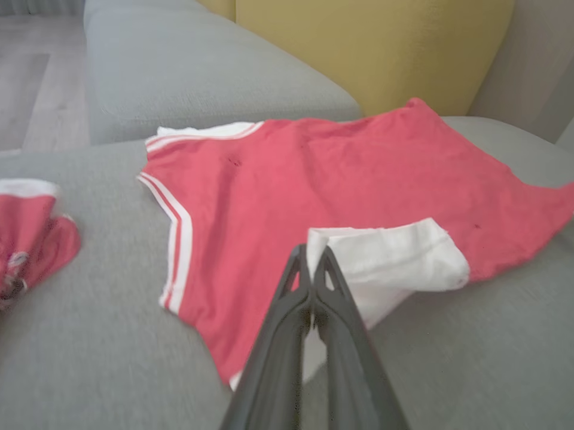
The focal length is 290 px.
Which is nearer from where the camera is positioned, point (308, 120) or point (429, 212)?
point (429, 212)

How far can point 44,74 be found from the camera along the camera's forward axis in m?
1.518

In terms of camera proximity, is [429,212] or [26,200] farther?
[429,212]

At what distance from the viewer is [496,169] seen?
0.368 m

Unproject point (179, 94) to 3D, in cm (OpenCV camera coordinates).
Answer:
(-19.3, -21.7, 54.9)

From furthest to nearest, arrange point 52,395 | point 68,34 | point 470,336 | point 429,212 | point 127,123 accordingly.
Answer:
point 68,34 → point 127,123 → point 429,212 → point 470,336 → point 52,395

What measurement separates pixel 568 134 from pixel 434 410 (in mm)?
1059

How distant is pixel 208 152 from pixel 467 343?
29.4 cm

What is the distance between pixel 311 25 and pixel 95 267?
0.932 m

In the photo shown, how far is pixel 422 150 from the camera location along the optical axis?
39.6cm

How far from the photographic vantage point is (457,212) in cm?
29.2

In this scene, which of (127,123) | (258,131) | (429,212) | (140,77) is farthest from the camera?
(140,77)

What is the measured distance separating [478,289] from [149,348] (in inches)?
9.75

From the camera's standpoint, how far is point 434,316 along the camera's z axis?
8.15 inches

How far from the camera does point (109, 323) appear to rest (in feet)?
0.593

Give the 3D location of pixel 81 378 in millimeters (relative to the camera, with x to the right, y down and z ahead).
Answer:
(-110, 88, 157)

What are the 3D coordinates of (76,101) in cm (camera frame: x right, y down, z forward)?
(-89.8, -48.6, 131.0)

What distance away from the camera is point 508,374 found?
184 millimetres

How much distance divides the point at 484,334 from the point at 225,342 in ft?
0.608

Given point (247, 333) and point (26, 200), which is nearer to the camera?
point (247, 333)

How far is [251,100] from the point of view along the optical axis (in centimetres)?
58.8

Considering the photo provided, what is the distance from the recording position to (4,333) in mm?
171

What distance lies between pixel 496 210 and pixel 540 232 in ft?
0.151
